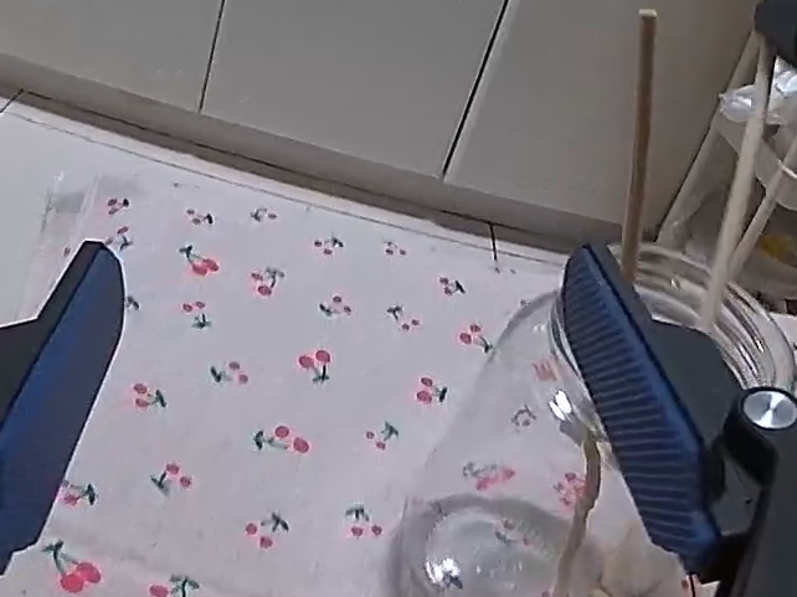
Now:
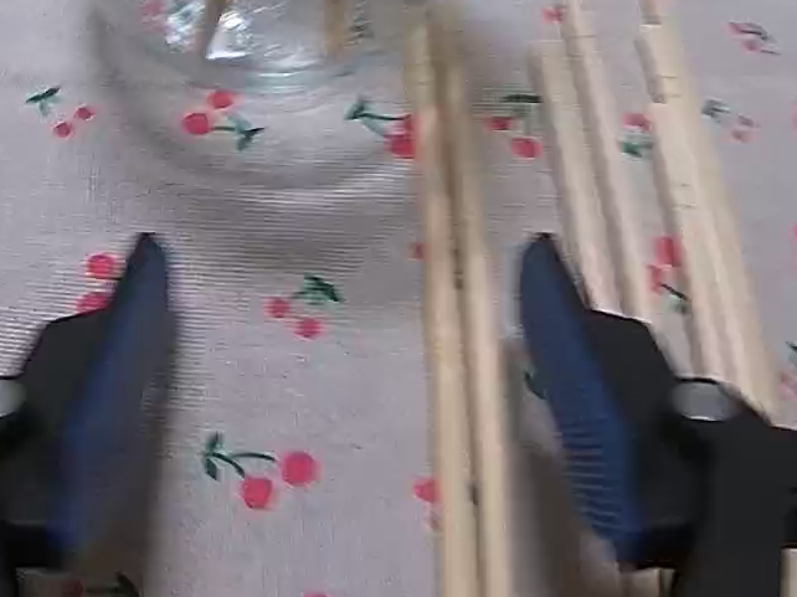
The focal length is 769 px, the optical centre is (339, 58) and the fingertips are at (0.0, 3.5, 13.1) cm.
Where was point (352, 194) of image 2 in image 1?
out of view
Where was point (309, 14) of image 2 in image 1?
[535, 589]
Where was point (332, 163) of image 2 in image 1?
out of view
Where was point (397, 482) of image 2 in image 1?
out of view
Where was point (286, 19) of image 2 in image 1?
[520, 591]
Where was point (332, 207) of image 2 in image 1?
out of view
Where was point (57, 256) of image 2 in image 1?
out of view
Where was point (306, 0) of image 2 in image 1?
[533, 579]
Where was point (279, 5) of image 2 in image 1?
[516, 581]
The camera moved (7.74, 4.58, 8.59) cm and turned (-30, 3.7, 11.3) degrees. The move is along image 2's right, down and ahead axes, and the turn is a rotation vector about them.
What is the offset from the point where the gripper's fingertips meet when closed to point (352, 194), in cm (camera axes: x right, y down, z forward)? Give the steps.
In image 1: out of view, so can't triangulate
Estimated depth: about 15.1 cm
Right of the camera = (x - centre x) * depth / focal length = (352 - 339) * 15.1 / 769 = 0.3 cm
Down from the camera = (y - centre y) * depth / focal length = (194 - 58) * 15.1 / 769 = 2.7 cm
Offset = (right, down, depth) - fingertips = (0.3, 2.7, 15.1) - (0.0, 3.5, 13.1) = (0.3, -0.8, 2.0) cm
Between the fingers? no
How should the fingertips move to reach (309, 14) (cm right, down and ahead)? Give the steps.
In image 1: (535, 589)
Lens distortion: too large to triangulate
Estimated depth: about 15.6 cm
Right of the camera = (x - centre x) * depth / focal length = (309 - 339) * 15.6 / 769 = -0.6 cm
Down from the camera = (y - centre y) * depth / focal length = (14 - 58) * 15.6 / 769 = -0.9 cm
Offset = (right, down, depth) - fingertips = (-0.6, -0.9, 15.6) - (0.0, 3.5, 13.1) = (-0.6, -4.4, 2.5) cm
Between the fingers? no
